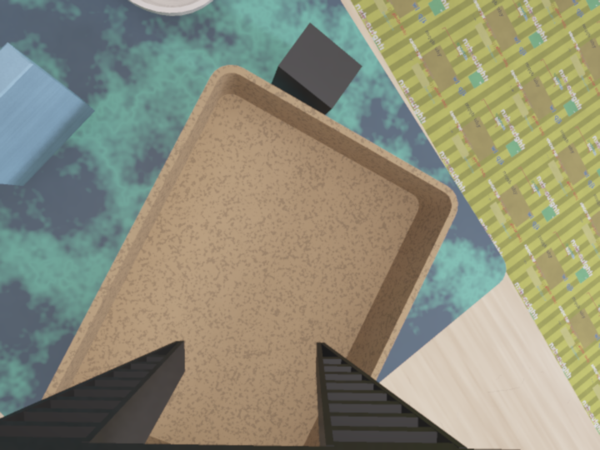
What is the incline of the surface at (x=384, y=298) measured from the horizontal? 90°
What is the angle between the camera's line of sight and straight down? 11°
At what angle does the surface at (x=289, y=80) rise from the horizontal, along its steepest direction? 89°
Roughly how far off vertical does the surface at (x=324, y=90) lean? 90°
